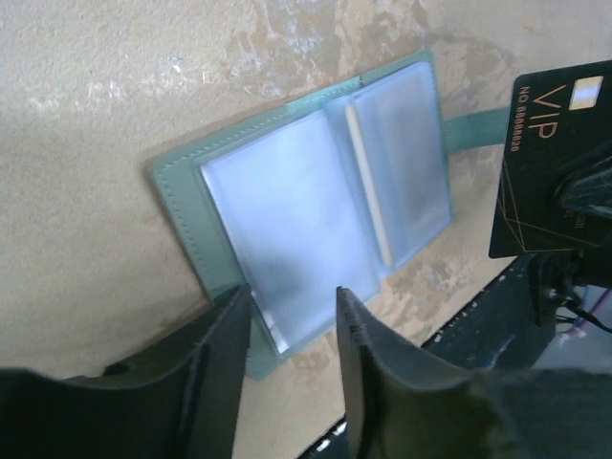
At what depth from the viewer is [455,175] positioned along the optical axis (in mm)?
238

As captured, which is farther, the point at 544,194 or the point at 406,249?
the point at 406,249

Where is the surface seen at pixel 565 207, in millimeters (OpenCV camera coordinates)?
(105, -11, 152)

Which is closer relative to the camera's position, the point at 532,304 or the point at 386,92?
the point at 386,92

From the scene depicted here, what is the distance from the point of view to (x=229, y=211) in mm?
139

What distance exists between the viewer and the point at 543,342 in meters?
0.369

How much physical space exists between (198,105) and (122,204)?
0.043 metres

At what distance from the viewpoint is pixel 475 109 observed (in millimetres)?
240

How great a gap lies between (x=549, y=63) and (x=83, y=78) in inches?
13.02

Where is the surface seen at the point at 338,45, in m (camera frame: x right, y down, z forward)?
(0.012, -0.083, 0.164)

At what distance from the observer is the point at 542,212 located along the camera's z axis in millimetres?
158

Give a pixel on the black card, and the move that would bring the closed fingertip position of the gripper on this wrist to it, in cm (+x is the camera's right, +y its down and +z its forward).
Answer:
(547, 163), offset (10.2, -5.2, -0.1)

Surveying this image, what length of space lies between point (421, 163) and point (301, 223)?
8.2 centimetres

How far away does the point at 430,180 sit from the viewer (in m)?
0.207

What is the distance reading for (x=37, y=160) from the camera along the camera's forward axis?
0.345ft

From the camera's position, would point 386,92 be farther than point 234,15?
Yes

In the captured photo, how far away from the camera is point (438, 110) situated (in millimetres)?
202

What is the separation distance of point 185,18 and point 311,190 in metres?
0.076
